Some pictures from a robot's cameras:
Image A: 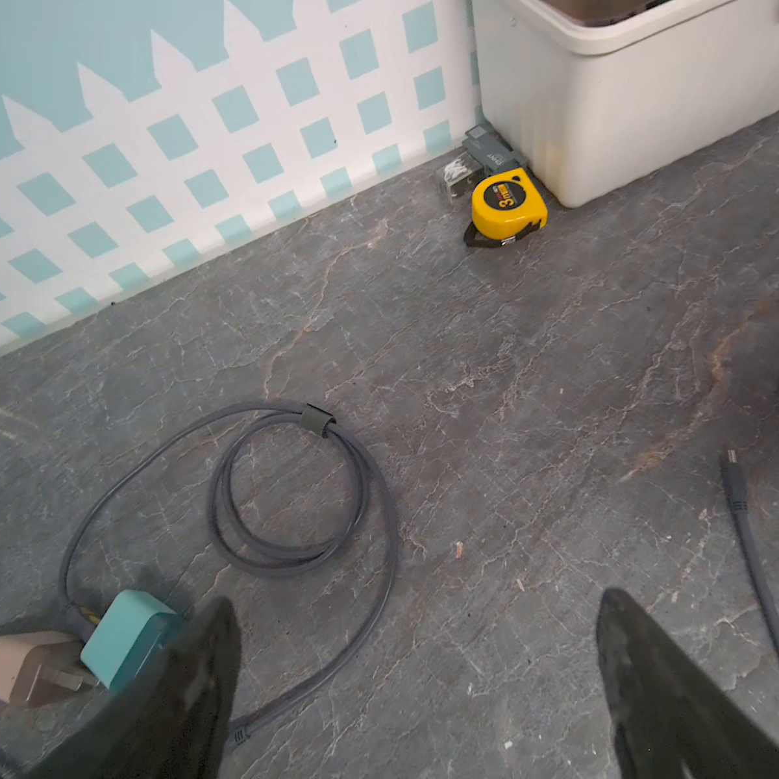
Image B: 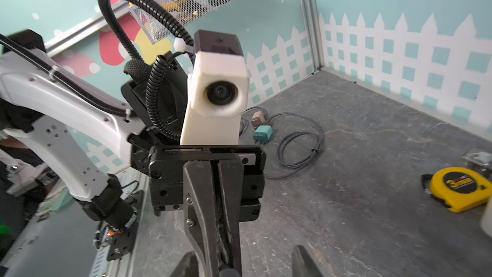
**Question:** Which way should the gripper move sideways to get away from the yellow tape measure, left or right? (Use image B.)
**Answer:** left

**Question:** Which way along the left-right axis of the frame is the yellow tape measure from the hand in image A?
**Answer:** right

